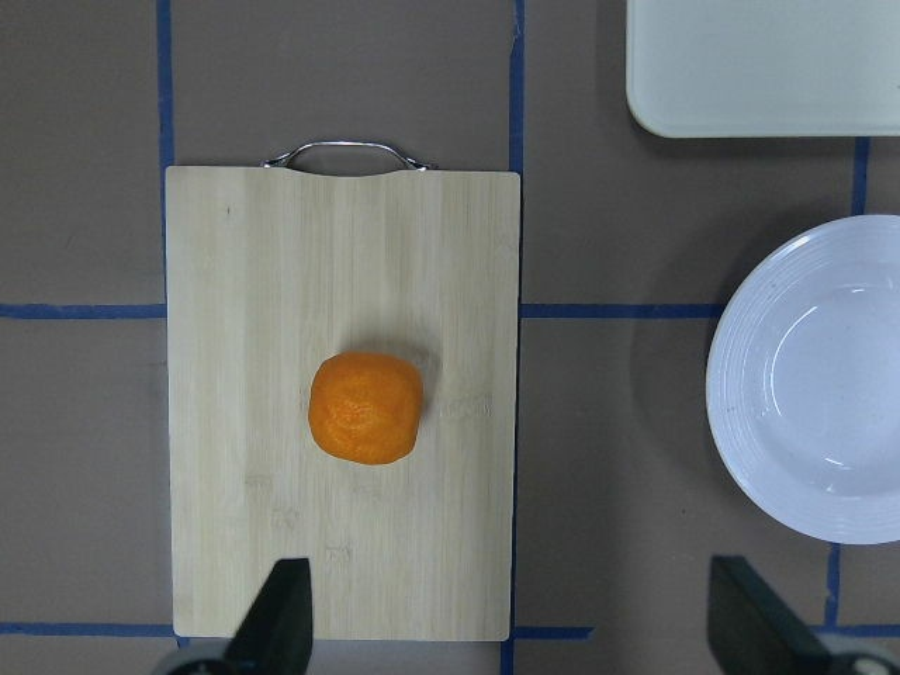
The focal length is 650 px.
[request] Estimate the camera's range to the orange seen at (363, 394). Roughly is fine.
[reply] Approx. 39cm
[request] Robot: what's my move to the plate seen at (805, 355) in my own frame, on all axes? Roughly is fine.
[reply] Right: 23cm, up: 1cm, forward: 30cm
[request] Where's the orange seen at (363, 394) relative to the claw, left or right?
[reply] Left
